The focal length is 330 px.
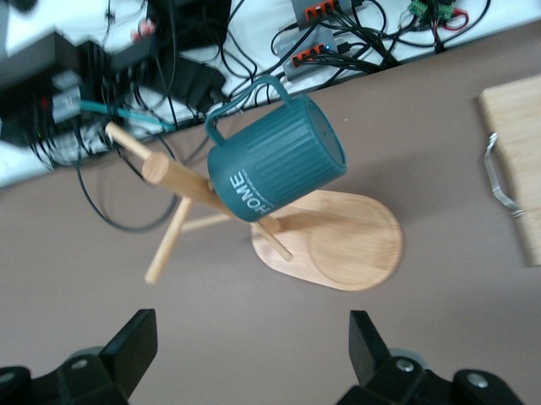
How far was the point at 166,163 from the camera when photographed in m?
0.23

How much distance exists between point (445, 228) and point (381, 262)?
0.10 m

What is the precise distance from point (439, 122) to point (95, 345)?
67.1 cm

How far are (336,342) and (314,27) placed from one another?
473mm

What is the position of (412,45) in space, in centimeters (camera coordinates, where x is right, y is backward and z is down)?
(22.1, -51.8, -25.6)

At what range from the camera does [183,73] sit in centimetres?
61.1

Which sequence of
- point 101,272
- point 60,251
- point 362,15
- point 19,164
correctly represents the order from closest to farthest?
1. point 362,15
2. point 101,272
3. point 60,251
4. point 19,164

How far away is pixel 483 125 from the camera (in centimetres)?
45.0

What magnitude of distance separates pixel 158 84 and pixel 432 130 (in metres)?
0.49

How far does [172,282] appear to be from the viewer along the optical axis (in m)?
0.55

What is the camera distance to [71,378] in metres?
0.10

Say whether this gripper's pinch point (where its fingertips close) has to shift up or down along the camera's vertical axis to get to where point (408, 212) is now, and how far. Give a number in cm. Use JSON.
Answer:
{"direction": "up", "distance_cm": 5.4}

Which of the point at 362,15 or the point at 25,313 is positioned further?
the point at 25,313

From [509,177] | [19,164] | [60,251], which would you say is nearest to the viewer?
[509,177]

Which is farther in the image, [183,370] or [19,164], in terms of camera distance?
[19,164]

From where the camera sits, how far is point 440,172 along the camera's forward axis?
1.493 ft

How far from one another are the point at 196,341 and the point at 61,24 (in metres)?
0.85

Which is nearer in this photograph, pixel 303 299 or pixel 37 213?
pixel 303 299

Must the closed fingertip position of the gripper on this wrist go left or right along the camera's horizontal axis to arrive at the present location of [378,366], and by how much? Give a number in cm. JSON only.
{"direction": "right", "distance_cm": 4.6}

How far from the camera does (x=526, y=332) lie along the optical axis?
1.266ft

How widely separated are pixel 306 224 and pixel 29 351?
22.87 inches

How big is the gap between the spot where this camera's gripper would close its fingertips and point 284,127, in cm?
14.7

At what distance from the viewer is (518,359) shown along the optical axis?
0.38 m

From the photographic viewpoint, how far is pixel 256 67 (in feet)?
1.98

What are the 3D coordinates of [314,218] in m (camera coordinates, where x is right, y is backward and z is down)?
(0.062, -0.488, 0.019)

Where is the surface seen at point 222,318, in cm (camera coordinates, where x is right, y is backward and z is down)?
(-7.9, -50.9, 17.5)

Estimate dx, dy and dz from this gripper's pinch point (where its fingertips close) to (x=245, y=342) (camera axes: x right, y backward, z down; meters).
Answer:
(-0.031, -0.325, 0.143)
